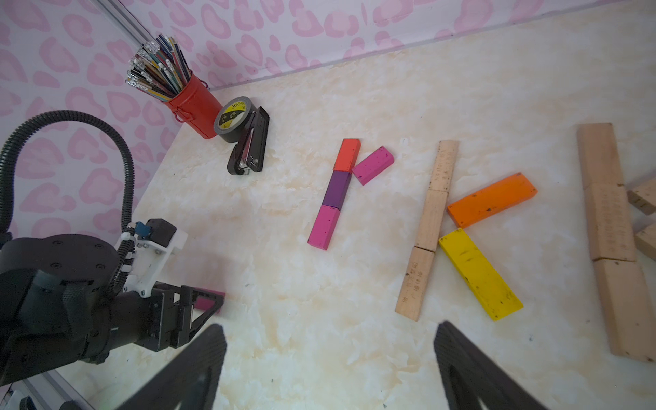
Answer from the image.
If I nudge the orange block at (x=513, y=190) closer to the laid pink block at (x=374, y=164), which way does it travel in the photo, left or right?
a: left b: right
a
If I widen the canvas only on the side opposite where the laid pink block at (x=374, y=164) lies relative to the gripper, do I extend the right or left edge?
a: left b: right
a
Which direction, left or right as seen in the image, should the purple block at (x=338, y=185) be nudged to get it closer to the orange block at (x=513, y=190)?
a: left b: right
b
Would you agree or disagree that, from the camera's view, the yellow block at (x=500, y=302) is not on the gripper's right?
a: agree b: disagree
b
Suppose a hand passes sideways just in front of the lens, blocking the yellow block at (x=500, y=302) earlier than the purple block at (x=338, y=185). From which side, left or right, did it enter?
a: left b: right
b
